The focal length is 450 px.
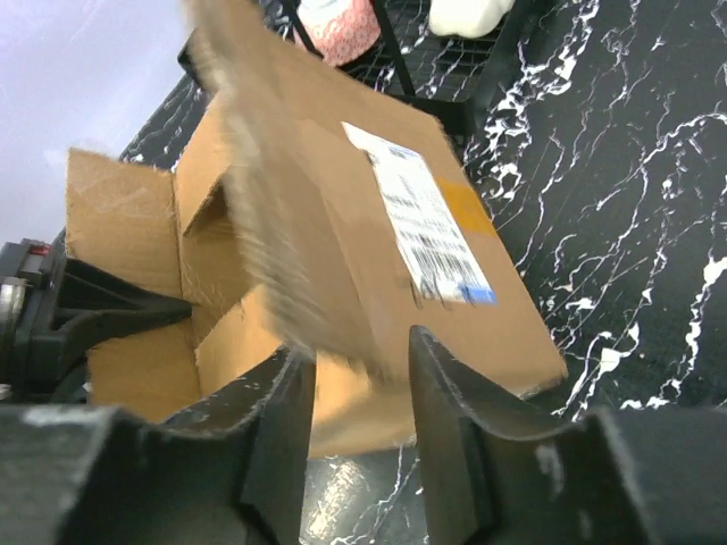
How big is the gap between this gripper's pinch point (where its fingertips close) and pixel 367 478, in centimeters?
26.5

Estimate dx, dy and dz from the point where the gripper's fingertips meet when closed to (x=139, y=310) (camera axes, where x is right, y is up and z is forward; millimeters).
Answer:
(-129, 0, 103)

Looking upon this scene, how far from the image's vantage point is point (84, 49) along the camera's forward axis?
613 mm

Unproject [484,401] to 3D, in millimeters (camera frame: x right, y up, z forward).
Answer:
(22, -24, 85)

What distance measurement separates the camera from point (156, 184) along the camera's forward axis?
0.32 meters

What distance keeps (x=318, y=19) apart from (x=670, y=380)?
19.74 inches

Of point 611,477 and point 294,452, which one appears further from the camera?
point 294,452

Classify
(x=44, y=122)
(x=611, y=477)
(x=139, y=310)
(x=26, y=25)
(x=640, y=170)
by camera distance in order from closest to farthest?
(x=611, y=477)
(x=139, y=310)
(x=640, y=170)
(x=26, y=25)
(x=44, y=122)

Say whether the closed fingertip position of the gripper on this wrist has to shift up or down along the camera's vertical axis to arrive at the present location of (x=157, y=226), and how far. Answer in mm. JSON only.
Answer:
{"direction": "up", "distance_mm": 55}

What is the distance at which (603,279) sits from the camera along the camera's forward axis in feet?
1.21

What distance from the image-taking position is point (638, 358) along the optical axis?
0.34m

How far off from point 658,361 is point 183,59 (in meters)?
0.63

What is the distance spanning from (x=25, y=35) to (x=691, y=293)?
2.577ft

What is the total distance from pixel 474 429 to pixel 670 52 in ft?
1.71

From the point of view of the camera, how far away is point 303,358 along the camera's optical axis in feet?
0.39

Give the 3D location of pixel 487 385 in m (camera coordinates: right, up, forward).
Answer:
(0.025, -0.023, 0.094)

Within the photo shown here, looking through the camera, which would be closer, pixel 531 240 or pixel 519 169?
pixel 531 240

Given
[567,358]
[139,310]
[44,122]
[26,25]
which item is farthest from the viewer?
[44,122]

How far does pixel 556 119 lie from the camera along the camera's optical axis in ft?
1.45

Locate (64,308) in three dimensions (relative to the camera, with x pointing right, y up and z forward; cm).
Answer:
(-15.0, -1.5, 21.8)

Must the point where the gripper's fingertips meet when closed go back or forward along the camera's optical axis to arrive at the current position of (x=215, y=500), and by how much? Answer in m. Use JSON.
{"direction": "back", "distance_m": 0.093}

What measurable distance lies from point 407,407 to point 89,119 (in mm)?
685

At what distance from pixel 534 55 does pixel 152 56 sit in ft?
1.86

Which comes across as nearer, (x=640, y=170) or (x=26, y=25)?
(x=640, y=170)

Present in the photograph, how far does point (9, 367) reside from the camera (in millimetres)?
185

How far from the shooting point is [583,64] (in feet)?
1.50

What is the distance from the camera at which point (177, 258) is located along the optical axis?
308 mm
